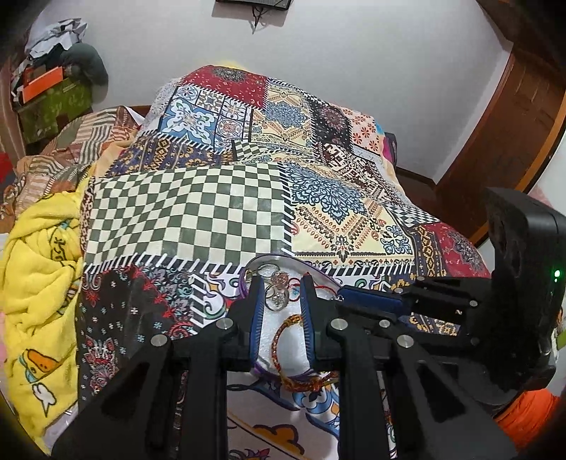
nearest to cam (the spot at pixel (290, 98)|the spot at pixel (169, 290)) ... the spot at pixel (169, 290)
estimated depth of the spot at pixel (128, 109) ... 57.6 cm
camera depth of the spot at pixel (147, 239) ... 17.2 cm
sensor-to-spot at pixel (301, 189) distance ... 25.4 cm
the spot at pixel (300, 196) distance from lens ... 24.5 cm
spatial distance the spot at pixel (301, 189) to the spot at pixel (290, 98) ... 48.6 cm
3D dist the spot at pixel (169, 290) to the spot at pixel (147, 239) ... 5.3 cm
